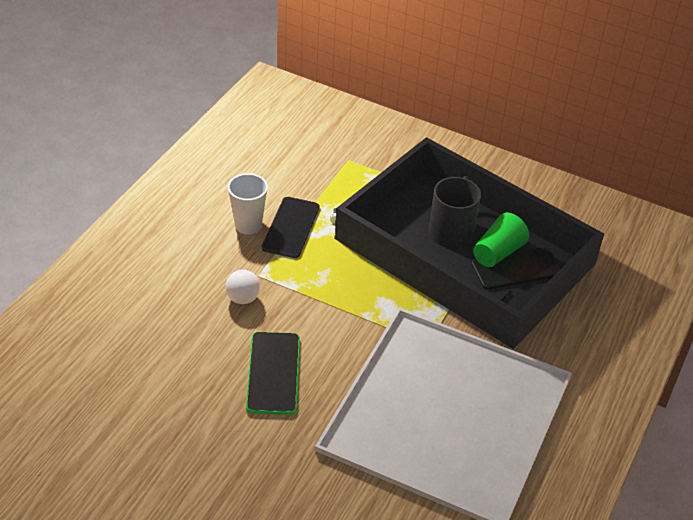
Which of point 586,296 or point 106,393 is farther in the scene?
point 586,296

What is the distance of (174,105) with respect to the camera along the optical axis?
3275 millimetres

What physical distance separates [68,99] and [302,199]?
144.4 cm

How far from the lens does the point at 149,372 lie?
1.787m

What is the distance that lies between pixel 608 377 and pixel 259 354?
1.832 ft

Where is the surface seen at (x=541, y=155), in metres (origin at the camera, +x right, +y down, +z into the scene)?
(0.394, -0.211, 2.300)

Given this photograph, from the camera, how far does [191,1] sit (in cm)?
365.3

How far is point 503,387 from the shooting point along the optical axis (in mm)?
1792

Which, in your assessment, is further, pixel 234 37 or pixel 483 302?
pixel 234 37

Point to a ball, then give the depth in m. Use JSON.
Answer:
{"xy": [242, 287], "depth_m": 1.857}

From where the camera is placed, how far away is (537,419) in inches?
69.00

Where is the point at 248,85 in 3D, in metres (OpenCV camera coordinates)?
(-0.200, -0.354, 2.316)

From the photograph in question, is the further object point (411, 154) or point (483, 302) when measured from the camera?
point (411, 154)

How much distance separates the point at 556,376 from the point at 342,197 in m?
0.532

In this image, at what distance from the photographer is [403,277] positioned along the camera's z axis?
1.943m

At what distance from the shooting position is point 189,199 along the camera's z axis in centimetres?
206.9

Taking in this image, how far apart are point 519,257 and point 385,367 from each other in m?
0.343

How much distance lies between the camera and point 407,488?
65.05 inches
